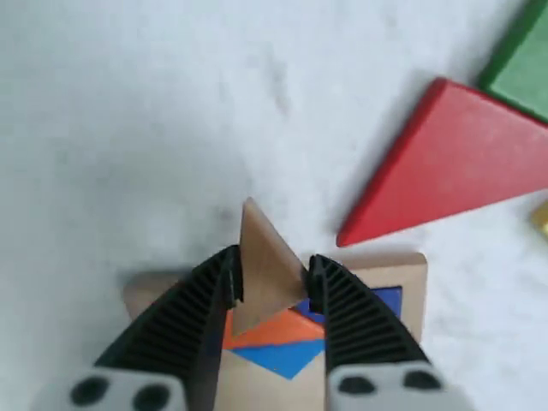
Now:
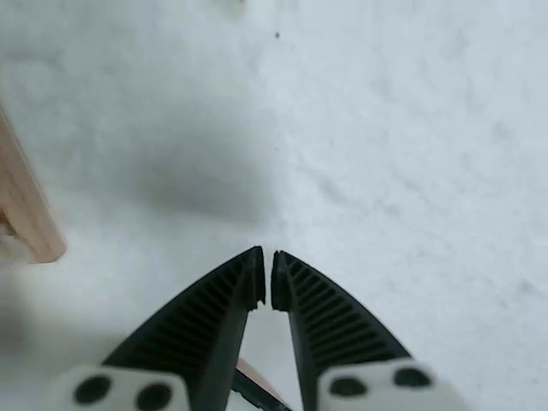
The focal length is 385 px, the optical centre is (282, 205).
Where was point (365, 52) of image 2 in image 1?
out of view
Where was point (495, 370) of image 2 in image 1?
out of view
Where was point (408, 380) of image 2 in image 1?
on the gripper
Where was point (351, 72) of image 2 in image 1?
out of view
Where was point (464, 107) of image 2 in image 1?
out of view
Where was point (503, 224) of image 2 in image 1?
out of view
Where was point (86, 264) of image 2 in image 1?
out of view
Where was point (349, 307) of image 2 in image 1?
on the gripper
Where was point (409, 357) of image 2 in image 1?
on the gripper
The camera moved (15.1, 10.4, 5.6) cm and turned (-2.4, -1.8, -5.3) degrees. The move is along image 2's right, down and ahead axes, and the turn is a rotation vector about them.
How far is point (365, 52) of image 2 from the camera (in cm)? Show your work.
In image 1: out of view, so can't triangulate
Depth by eye ≈ 10.9 cm
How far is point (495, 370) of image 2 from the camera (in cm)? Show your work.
In image 1: out of view, so can't triangulate
Depth by eye ≈ 16.6 cm
